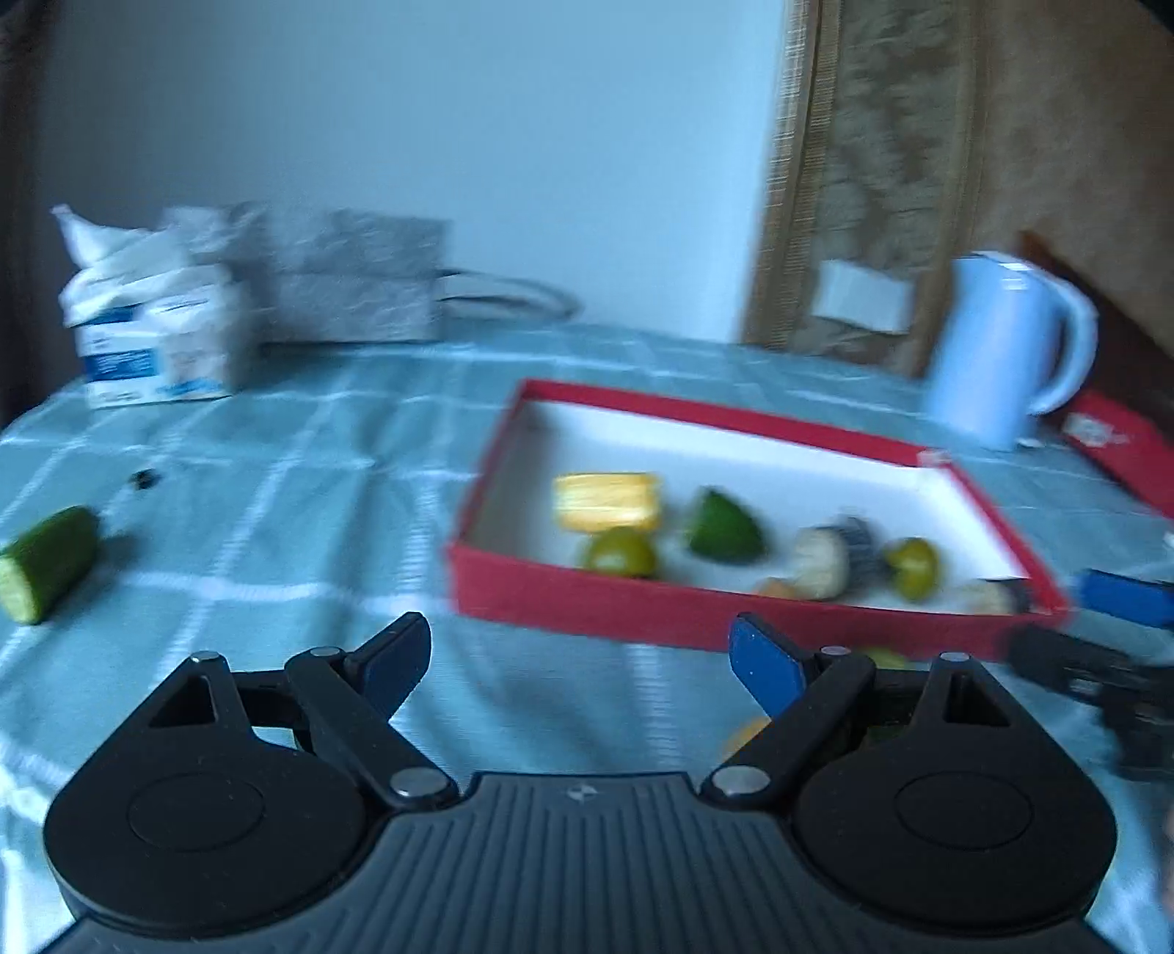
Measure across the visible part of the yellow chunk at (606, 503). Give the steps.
Physical size: about 5.0 cm
Opposite edges: (555, 503), (660, 503)
Size in pixels = 660 - 555 = 105 px
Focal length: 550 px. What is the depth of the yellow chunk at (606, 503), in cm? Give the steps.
Distance = focal length * physical size / size in pixels = 550 * 5.0 / 105 = 26.2 cm
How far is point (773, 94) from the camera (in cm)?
59.0
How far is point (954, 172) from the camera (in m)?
0.66
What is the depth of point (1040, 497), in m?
0.43
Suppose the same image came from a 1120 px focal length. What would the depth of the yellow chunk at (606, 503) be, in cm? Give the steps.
Distance = focal length * physical size / size in pixels = 1120 * 5.0 / 105 = 53.3 cm
